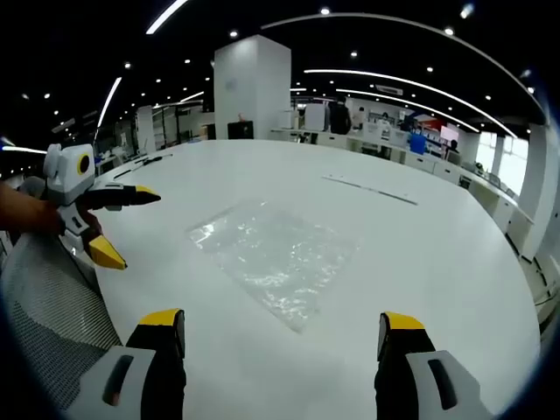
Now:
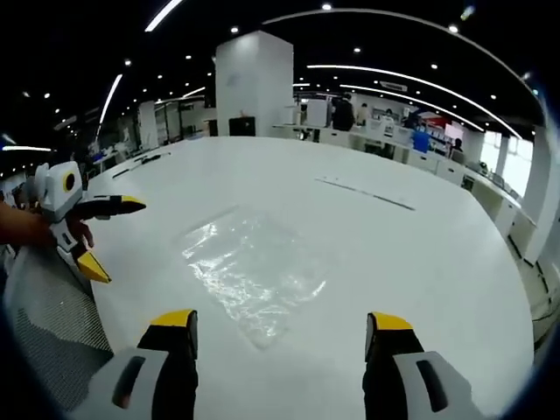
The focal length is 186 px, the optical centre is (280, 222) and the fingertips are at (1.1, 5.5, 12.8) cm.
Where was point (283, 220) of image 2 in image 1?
[295, 211]
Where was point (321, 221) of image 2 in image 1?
[334, 213]
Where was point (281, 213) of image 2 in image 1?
[293, 205]
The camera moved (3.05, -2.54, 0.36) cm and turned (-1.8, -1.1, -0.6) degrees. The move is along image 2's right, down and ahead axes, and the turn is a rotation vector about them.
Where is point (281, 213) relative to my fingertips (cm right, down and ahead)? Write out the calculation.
Match in image 1: (293, 205)
Lens distortion: small
Corrected for the turn = (293, 205) rotated by (1.8, 1.1, 0.6) degrees = (297, 199)
Shift in x = 297 - 281 = 16 px
Pixels from centre = 297 - 280 = 17 px
Depth = (focal length * move right - pixels from centre * move ahead) / shift = (186 * 3.05 - 17 * 0.36) / 16 = (567.3 - 6.12) / 16 = 561.18 / 16 = 35.1 cm
Right of the camera = (x - centre x) * depth / focal length = (281 - 280) * 35.1 / 186 = 0.2 cm
Down from the camera = (y - centre y) * depth / focal length = (213 - 222) * 35.1 / 186 = -1.7 cm
From the fingertips = (right, down, depth) - fingertips = (0.2, -1.7, 35.1) - (1.1, 5.5, 12.8) = (-0.9, -7.2, 22.3) cm
Is that point where the fingertips would close? no
